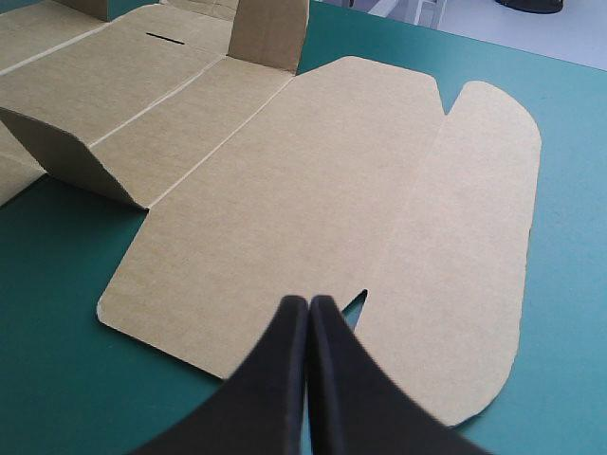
The lid near (285, 190) vs pixel (17, 89), which is nearer the lens?
Answer: the lid near (285, 190)
Give an estimate of the distance between pixel (433, 109) and the lid near (285, 190).
Answer: 0.226 m
How far off is pixel (452, 168) from pixel (17, 89)?
Answer: 0.452 m
For pixel (452, 168) and pixel (50, 154), whose distance to the camera is larger?
Answer: pixel (452, 168)
Which is further off, pixel (433, 109) or pixel (26, 139)?
Answer: pixel (433, 109)
What's the camera depth reading for pixel (373, 194)?
Answer: 0.411 m
Give me the depth of pixel (520, 239).
Answer: 0.383 m
